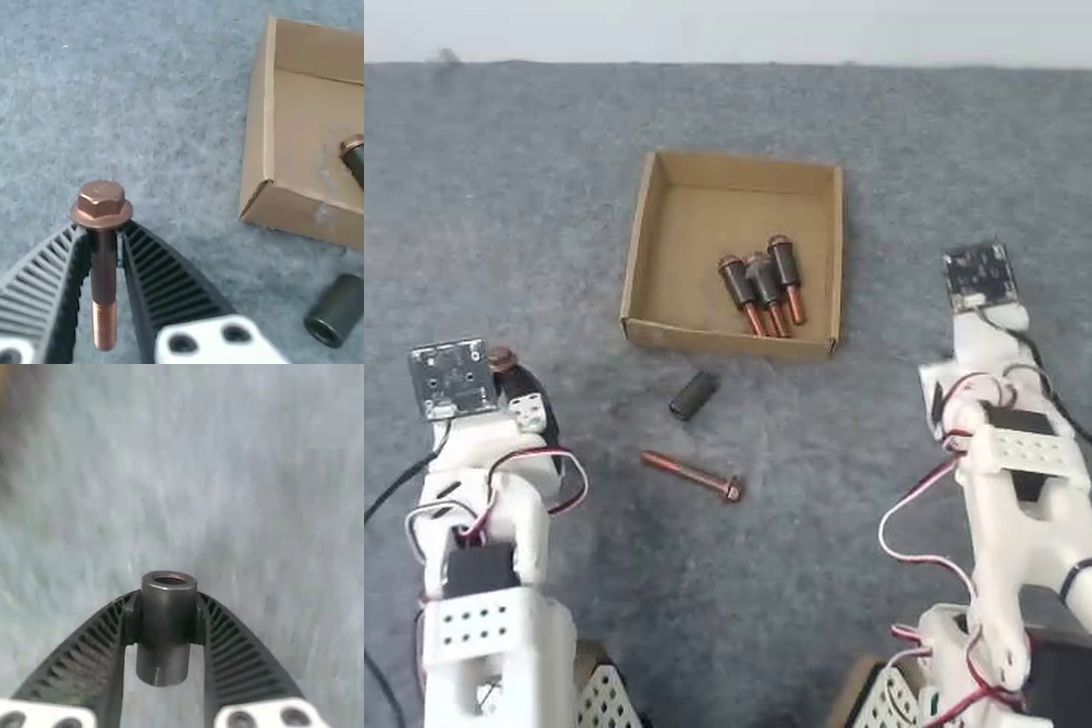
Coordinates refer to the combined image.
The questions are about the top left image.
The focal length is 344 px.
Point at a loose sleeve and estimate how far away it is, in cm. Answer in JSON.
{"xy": [340, 309], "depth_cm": 15.3}
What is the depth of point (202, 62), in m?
0.272
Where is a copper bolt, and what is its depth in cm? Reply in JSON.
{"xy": [101, 253], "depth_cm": 11.4}
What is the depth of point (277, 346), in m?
0.156
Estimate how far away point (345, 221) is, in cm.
16.7
